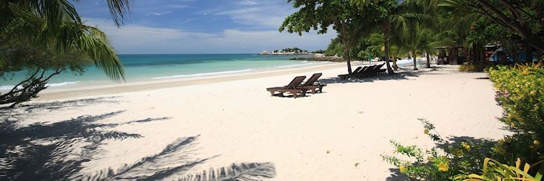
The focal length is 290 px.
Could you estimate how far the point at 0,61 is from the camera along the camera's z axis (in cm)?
446

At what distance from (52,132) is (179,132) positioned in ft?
9.24

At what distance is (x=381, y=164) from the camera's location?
3510mm

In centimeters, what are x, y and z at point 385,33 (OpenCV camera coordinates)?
(632, -321, 1628)

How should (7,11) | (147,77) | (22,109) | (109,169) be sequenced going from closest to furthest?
1. (7,11)
2. (109,169)
3. (22,109)
4. (147,77)

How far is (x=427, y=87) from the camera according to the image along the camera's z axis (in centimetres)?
1042

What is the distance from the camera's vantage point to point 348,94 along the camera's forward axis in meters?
9.60

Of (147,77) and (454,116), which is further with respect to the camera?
(147,77)

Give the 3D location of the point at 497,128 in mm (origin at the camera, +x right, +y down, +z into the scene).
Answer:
(3634, 608, 4703)

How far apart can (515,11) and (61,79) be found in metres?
27.6

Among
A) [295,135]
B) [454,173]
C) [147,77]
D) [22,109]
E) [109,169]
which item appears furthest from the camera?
[147,77]

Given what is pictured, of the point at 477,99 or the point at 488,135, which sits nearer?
the point at 488,135

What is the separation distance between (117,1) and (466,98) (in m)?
8.20

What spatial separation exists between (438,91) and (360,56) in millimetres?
36930

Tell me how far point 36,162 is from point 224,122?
312 cm

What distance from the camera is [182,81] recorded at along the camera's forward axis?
20.8 metres

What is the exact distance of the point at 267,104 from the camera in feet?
27.2

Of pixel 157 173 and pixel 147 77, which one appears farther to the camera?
pixel 147 77

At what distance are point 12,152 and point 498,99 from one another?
9.51 metres

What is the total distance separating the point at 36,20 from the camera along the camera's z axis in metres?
3.40

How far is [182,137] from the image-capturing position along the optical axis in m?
5.21

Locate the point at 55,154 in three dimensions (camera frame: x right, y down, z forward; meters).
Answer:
(-3.35, 0.99, 4.52)

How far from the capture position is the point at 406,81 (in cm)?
1278
